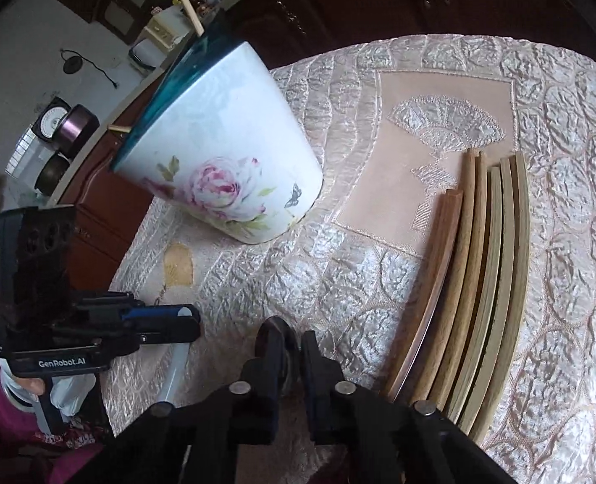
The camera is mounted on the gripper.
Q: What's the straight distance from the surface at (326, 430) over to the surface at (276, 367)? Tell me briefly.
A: Measured in 3D, the distance from the surface at (326, 430) to the surface at (276, 367) is 3.1cm.
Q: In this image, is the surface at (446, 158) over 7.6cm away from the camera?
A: Yes.
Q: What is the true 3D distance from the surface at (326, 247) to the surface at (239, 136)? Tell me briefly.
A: The surface at (326, 247) and the surface at (239, 136) sit about 7.7cm from each other.
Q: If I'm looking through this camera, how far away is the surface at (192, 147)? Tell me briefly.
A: From the lens, the surface at (192, 147) is about 11.1cm away.
